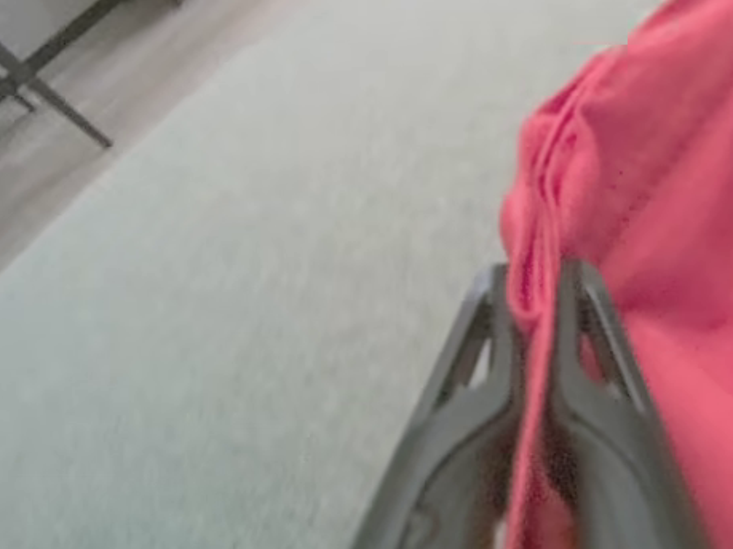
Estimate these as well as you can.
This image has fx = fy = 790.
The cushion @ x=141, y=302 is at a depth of 14.3 inches.
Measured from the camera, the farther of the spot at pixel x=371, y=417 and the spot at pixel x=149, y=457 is the spot at pixel x=149, y=457.
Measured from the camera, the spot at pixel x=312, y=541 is 8.8 inches away.
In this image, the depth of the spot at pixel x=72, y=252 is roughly 17.6 inches.
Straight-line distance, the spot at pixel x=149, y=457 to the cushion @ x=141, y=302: 3.6 inches.
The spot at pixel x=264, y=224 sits 13.6 inches from the camera.
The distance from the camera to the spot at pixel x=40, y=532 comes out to 11.9 inches.
